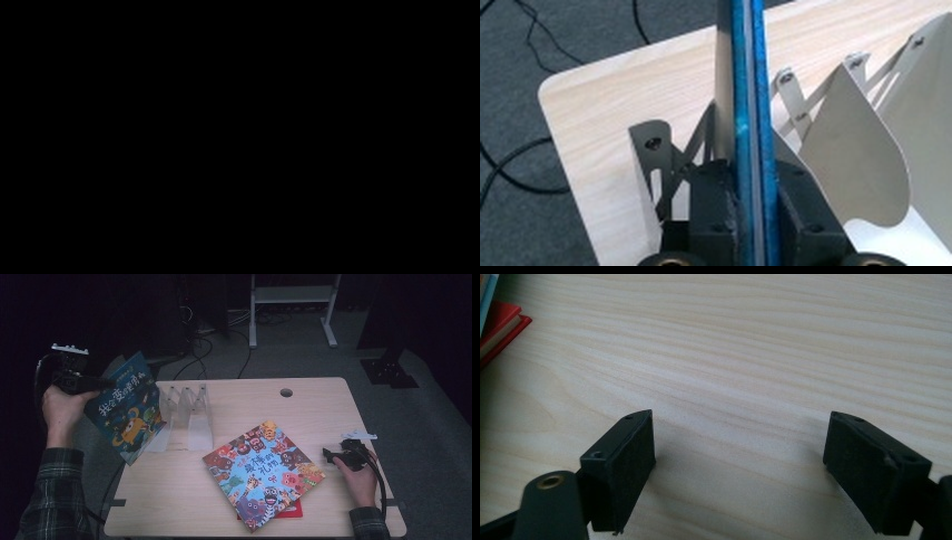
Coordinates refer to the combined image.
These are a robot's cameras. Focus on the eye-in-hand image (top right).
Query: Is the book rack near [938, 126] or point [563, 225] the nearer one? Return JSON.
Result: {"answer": "book rack near [938, 126]"}
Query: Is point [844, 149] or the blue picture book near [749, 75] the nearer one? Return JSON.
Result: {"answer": "blue picture book near [749, 75]"}
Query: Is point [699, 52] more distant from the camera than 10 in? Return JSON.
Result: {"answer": true}
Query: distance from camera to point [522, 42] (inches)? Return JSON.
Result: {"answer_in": 52.4}
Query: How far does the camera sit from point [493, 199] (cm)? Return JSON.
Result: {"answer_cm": 105.5}
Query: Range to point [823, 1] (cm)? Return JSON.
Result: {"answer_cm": 55.5}
